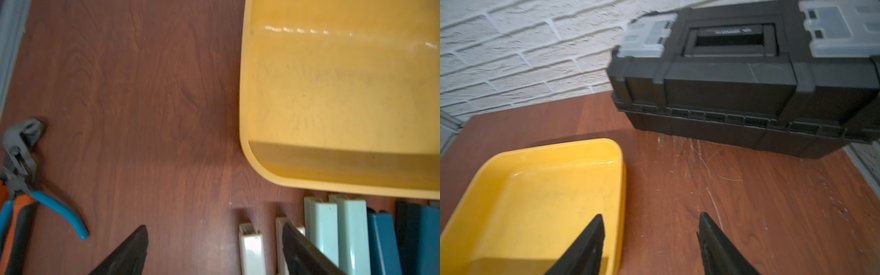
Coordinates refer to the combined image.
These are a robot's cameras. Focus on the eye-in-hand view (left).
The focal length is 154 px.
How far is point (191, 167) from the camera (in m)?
0.224
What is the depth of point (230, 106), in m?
0.236
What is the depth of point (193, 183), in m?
0.222
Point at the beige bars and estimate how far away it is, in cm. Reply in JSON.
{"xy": [251, 241], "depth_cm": 17.7}
